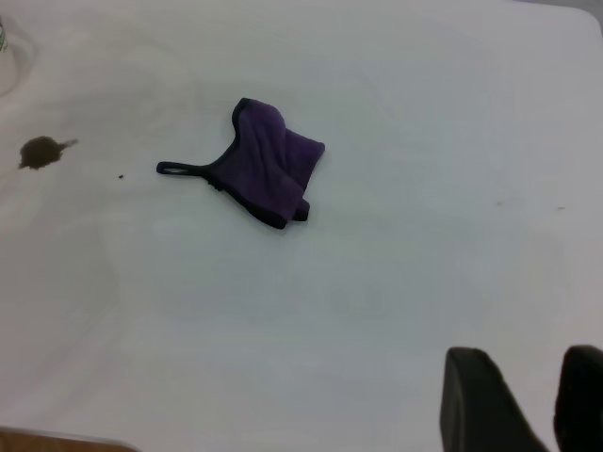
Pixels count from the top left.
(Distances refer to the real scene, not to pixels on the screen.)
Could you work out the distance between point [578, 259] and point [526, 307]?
7.6 cm.
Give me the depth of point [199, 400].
45.8 cm.
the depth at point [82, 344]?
48.0 cm.
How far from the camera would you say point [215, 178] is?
56.3 cm.
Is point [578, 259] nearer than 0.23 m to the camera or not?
No.
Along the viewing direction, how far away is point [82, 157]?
57.9 cm.
